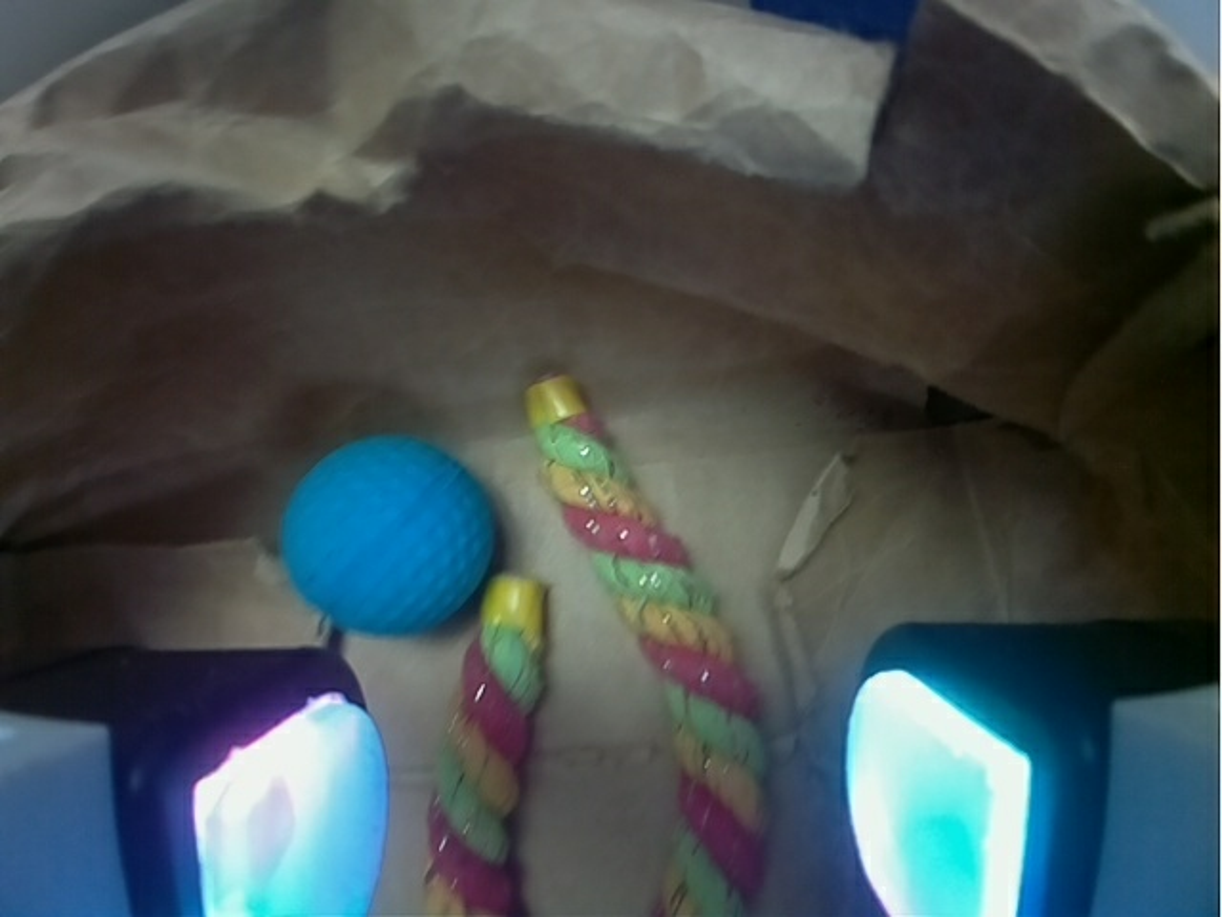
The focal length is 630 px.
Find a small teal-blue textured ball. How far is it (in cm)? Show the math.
Pixel: (388, 533)
Edges: (325, 614), (451, 456)
Size in the image = √((451 − 325)² + (614 − 456)²) = 202 px
Physical size ≈ 3.8 cm
Distance = focal length × physical size / size in the image = 630 × 3.8 / 202 = 11.9 cm
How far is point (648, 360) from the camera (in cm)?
14.5
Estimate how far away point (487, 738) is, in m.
0.12
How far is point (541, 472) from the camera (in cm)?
14.5
